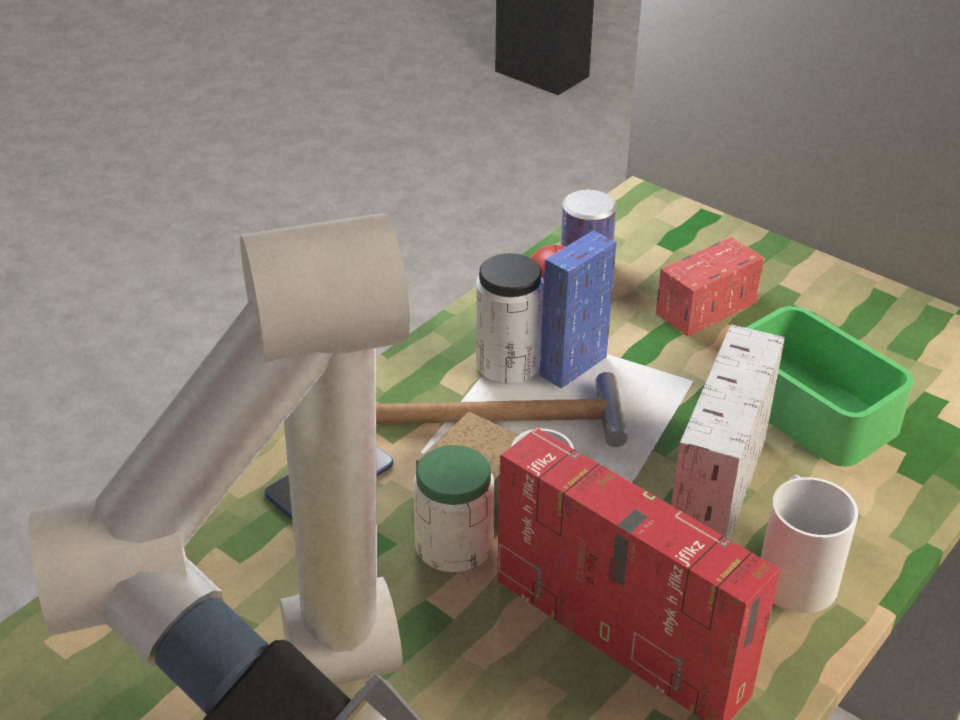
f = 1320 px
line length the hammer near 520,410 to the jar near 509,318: 0.4 feet
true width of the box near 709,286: 0.3 feet
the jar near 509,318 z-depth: 5.2 feet
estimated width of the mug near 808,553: 0.3 feet
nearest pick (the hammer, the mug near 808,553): the mug
